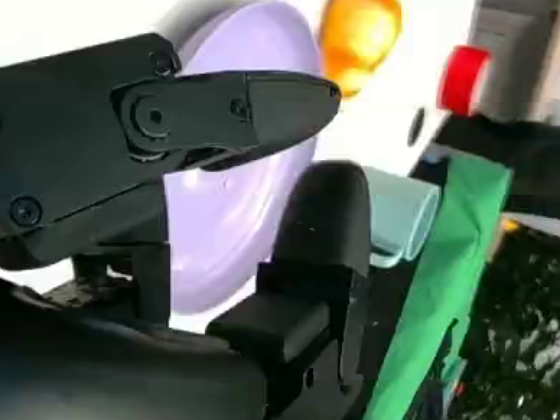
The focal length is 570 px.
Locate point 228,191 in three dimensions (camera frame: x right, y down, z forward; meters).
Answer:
(-0.036, -0.012, 0.395)

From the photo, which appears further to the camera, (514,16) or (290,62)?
(514,16)

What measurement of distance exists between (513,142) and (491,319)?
120.10 inches

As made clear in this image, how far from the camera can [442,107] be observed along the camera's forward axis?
0.851m

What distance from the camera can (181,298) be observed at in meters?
0.345

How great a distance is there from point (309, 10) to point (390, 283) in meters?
0.698

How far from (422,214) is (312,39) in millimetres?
243

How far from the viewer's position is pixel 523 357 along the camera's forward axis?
4.237 m

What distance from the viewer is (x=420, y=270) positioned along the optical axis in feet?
3.500

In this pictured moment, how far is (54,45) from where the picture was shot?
0.773 feet

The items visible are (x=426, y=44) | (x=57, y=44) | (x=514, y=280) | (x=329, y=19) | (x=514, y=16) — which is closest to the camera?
(x=57, y=44)

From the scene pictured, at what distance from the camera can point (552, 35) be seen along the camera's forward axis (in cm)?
179.0

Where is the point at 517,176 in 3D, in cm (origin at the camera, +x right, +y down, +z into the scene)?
(61.2, -8.4, 147.0)

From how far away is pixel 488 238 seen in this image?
1.209 m

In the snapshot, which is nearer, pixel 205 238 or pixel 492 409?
pixel 205 238

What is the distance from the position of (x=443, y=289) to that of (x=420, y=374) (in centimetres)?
16.5

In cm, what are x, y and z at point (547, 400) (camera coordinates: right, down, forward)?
(204.4, 146.0, 423.2)

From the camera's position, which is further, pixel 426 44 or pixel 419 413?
pixel 419 413

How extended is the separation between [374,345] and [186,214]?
2.189 feet

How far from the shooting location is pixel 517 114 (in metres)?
2.077

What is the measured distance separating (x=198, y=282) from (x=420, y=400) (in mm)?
896

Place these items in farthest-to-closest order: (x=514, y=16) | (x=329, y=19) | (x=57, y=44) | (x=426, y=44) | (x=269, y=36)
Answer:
(x=514, y=16) → (x=426, y=44) → (x=329, y=19) → (x=269, y=36) → (x=57, y=44)

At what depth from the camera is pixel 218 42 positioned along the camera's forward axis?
31.6 centimetres
